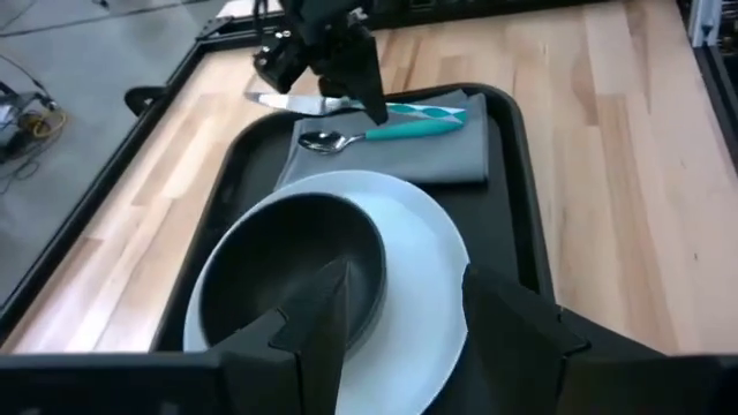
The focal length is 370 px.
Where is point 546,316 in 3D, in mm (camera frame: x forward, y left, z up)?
(71, -33, -20)

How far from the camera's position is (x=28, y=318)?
1.453ft

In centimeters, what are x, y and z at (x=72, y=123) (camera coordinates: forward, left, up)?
(268.7, 218.4, 63.0)

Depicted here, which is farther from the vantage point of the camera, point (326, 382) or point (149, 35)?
point (149, 35)

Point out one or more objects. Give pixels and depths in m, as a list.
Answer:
- knife (307, 103): 0.478 m
- cloth (397, 145): 0.419 m
- spoon (386, 125): 0.433 m

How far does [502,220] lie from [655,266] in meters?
0.123

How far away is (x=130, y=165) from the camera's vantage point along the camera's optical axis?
1.841 ft

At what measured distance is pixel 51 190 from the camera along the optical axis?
2.285 metres

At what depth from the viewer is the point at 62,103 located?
9.516ft

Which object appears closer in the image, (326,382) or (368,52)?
(326,382)

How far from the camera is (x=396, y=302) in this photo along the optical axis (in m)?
0.323

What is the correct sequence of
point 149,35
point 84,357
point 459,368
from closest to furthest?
point 84,357
point 459,368
point 149,35

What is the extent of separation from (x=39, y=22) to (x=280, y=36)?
5.030 m

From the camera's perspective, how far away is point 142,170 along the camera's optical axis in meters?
0.548

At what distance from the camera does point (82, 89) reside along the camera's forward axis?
294.4cm

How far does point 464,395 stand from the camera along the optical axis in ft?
0.910

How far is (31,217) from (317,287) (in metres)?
2.893

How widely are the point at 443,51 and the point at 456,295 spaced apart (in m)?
0.361
